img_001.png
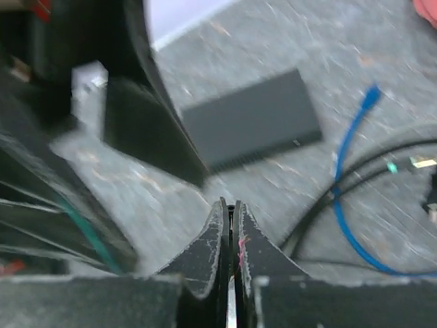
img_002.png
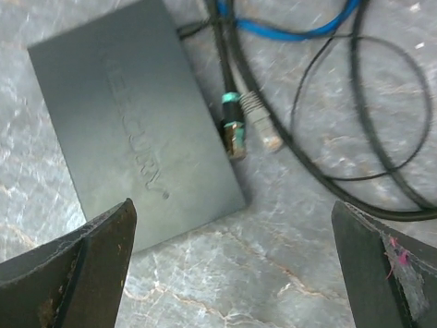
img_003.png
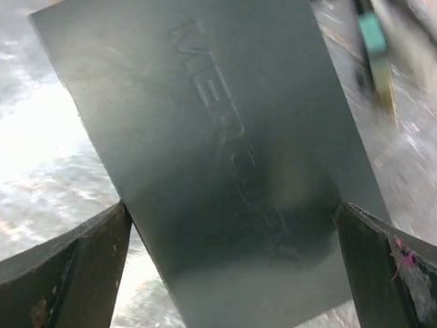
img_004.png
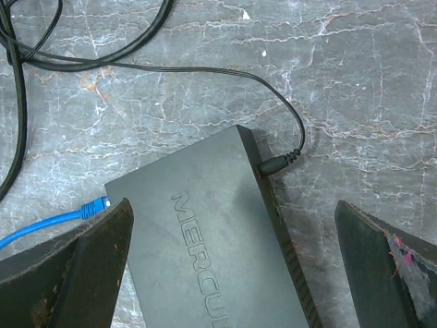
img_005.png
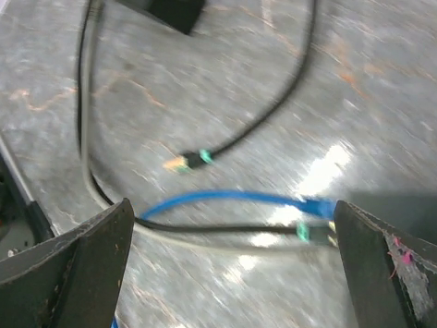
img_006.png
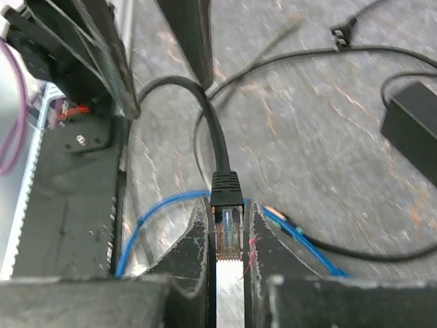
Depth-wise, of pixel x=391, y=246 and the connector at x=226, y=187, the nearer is the connector at x=226, y=187.
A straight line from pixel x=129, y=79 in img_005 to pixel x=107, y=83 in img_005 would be 32 mm long.
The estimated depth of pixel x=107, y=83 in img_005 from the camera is 384 mm.
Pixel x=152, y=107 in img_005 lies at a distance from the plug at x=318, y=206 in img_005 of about 188 mm.
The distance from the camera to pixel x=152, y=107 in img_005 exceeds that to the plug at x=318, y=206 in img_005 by 113 mm.
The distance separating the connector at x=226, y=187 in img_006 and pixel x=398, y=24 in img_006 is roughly 417 mm.
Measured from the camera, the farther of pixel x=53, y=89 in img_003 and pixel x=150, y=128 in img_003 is pixel x=53, y=89 in img_003.
